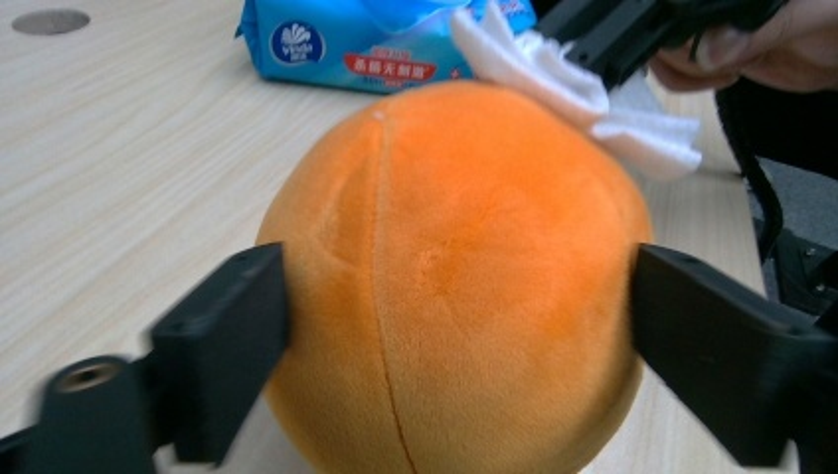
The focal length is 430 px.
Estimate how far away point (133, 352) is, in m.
0.16
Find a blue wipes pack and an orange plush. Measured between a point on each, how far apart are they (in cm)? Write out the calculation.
Blue wipes pack: pixel (362, 44), depth ≈ 27.6 cm
Orange plush: pixel (457, 218), depth ≈ 8.6 cm
Gap across the image ≈ 12.9 cm
Depth gap = 27.6 − 8.6 = 19.0 cm
Distance = √(gap across the image² + depth gap²) = √(12.9² + 19.0²) = 23.0 cm
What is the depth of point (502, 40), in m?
0.13
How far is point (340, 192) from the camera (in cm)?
9.0
